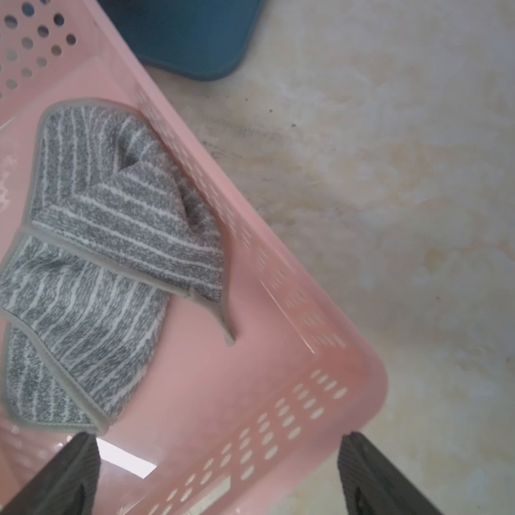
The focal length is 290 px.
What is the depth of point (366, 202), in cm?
22.5
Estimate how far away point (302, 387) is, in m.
0.197
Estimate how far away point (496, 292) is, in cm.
21.0
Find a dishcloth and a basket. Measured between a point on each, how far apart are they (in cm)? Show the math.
Dishcloth: at (96, 276), depth ~ 20.9 cm
Basket: at (267, 249), depth ~ 14.6 cm
Difference across the image ~ 11.6 cm
Depth difference = 20.9 - 14.6 = 6.3 cm
Total distance = sqrt(difference across the image**2 + depth difference**2) = sqrt(11.6**2 + 6.3**2) = 13.2 cm
